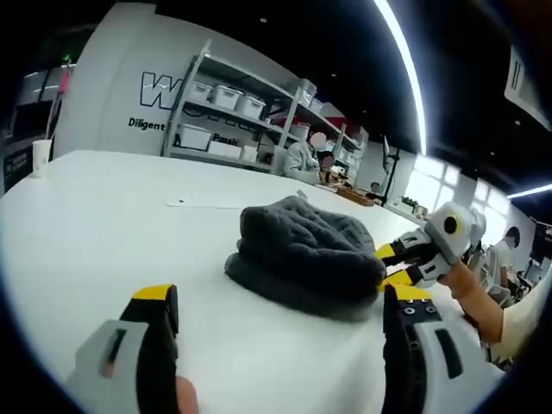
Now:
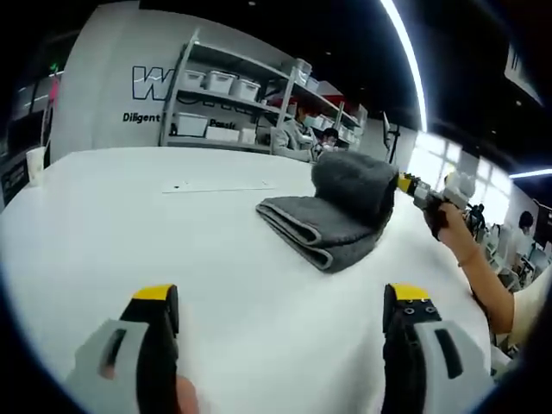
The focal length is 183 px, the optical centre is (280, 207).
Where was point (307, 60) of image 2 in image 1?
[312, 81]
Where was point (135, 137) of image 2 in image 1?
[139, 144]
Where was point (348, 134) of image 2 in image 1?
[348, 156]
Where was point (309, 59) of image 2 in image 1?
[314, 81]
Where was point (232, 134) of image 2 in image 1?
[234, 151]
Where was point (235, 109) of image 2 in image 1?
[239, 126]
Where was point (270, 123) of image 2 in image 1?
[272, 142]
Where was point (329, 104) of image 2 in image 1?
[330, 126]
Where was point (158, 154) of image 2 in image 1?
[162, 164]
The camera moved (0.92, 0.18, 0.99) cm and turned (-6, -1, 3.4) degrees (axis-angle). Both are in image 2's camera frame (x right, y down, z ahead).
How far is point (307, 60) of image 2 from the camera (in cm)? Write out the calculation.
In image 1: (312, 81)
Lens distortion: too large to triangulate
Estimated depth: about 273.6 cm
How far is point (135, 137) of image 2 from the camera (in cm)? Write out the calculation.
In image 1: (139, 144)
Lens distortion: too large to triangulate
Estimated depth: about 162.4 cm
